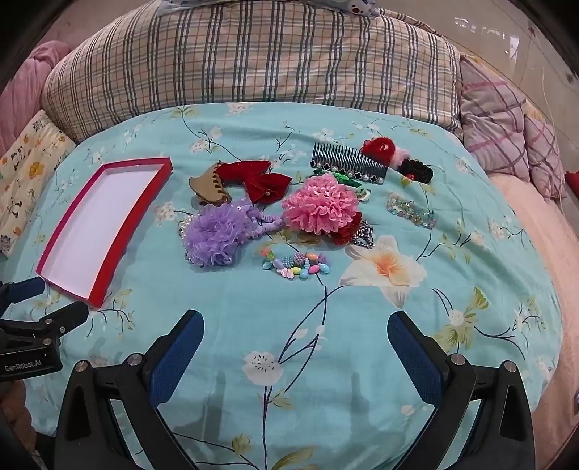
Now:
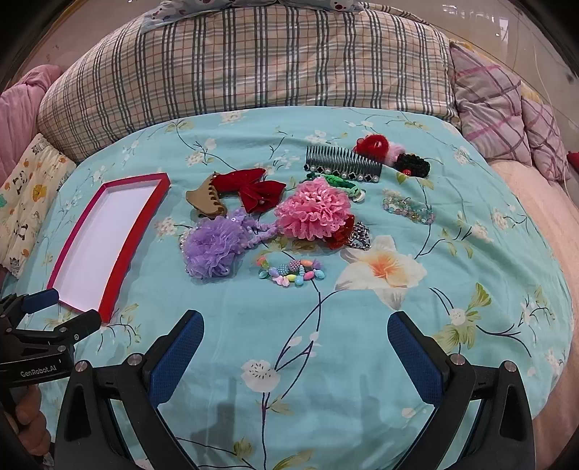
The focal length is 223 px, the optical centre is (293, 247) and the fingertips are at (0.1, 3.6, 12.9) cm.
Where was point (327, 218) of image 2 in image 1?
[336, 213]
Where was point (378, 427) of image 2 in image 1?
[379, 424]
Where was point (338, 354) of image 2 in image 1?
[343, 349]
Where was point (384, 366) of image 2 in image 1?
[385, 363]
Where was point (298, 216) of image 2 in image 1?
[307, 208]
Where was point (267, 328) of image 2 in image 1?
[270, 319]
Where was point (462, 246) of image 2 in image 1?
[461, 251]
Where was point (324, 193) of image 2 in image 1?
[332, 189]
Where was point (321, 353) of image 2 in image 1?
[326, 347]
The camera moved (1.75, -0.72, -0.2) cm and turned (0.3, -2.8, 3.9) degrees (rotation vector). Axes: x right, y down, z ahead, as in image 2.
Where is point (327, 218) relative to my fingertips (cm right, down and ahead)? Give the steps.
Same point in image 1: (336, 213)
Lens distortion: small
Without the rotation = (336, 213) rotated by (-0.3, 2.8, -3.9) degrees = (345, 211)
Shift in x = 345 - 327 = 18 px
Pixels from centre = 345 - 293 = 52 px
Depth = (focal length × move right - pixels from centre × move ahead) / shift = (223 × 1.75 - 52 × (-0.2)) / 18 = (390.25 - (-10.4)) / 18 = 400.65 / 18 = 22.3 cm
Right of the camera = (x - centre x) × depth / focal length = (327 - 293) × 22.3 / 223 = 3.4 cm
Down from the camera = (y - centre y) × depth / focal length = (218 - 247) × 22.3 / 223 = -2.9 cm
From the fingertips = (right, down, depth) - fingertips = (3.4, -2.9, 22.3) - (0.1, 3.6, 12.9) = (3.3, -6.5, 9.4) cm
Between the fingers? no
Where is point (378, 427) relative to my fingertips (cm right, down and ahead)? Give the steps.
Same point in image 1: (379, 424)
Lens distortion: too large to triangulate
Depth by eye ≈ 12.7 cm
Right of the camera ≈ 6.9 cm
Down from the camera ≈ 14.7 cm
From the fingertips = (right, down, depth) - fingertips = (6.9, 14.7, 12.7) - (0.1, 3.6, 12.9) = (6.8, 11.1, -0.2) cm
Between the fingers? no
